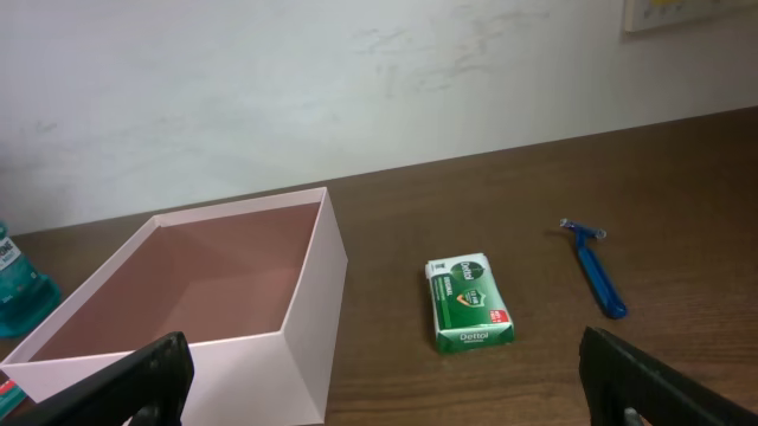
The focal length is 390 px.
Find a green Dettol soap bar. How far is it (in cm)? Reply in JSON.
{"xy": [471, 318], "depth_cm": 28.7}
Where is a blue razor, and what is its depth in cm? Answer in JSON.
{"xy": [611, 305], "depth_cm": 29.4}
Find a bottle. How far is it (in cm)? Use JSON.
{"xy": [30, 294], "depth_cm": 44.4}
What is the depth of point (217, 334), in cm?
36.6
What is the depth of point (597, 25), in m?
0.529
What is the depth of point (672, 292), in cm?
30.5
